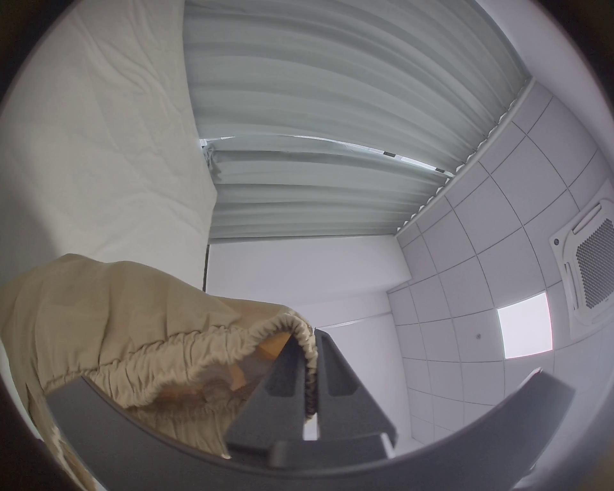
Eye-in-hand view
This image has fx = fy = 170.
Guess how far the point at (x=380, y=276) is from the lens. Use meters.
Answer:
around 2.28 m
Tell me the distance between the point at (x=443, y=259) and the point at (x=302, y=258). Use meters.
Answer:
around 1.89 m
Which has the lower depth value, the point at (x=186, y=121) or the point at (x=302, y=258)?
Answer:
the point at (x=186, y=121)
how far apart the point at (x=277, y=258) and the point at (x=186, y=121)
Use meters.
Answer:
around 1.74 m
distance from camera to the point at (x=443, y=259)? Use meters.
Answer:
around 1.79 m
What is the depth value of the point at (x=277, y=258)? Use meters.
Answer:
around 2.14 m
